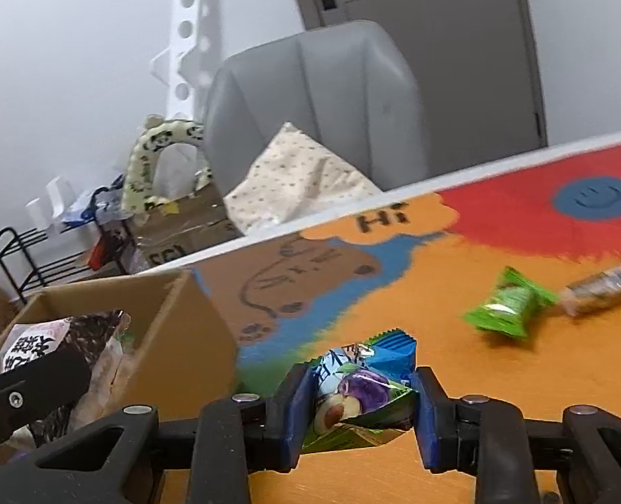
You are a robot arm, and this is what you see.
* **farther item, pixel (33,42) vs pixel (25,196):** pixel (25,196)
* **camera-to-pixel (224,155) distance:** 105 cm
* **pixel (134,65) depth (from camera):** 181 cm
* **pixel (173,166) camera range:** 170 cm
